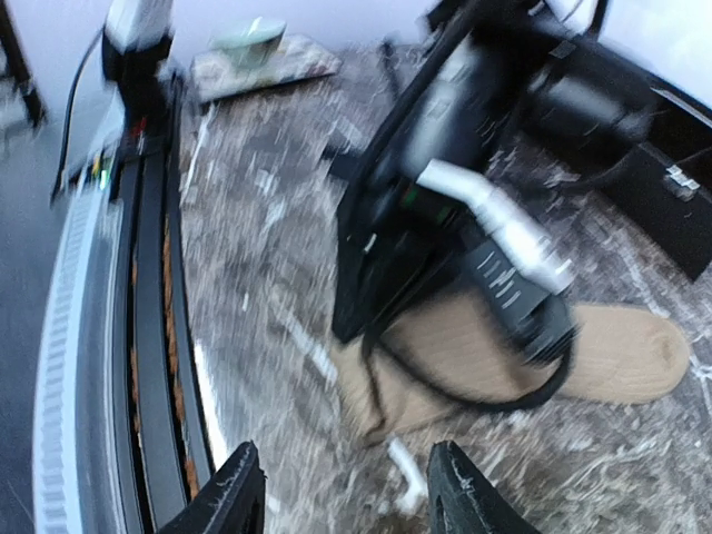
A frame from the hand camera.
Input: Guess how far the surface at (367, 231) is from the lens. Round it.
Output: Approx. 19 cm
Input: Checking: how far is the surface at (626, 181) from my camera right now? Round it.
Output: Approx. 29 cm
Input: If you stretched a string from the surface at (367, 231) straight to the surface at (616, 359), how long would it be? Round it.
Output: Approx. 19 cm
